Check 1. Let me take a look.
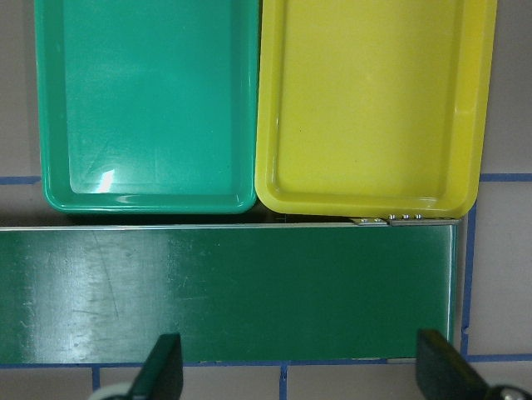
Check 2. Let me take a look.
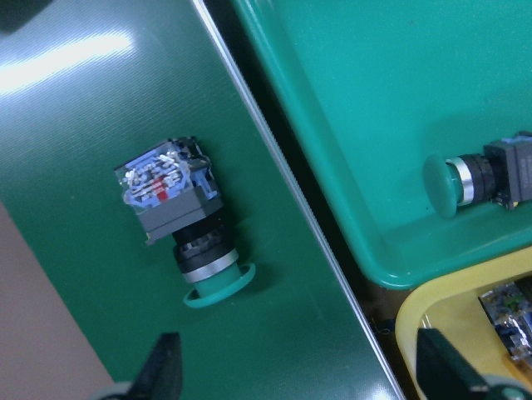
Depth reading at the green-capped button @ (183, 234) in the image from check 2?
The green-capped button @ (183, 234) in the image from check 2 sits about 18.2cm away.

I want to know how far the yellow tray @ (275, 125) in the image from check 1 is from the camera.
Depth: 46.4cm.

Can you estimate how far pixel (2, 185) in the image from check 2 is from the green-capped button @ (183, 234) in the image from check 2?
That's roughly 11.4cm.

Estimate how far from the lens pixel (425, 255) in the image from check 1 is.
The depth is 42.0cm.

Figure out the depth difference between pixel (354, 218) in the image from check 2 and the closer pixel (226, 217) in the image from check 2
That's about 3.8cm.

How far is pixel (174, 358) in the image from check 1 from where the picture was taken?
Roughly 13.6cm from the viewpoint.

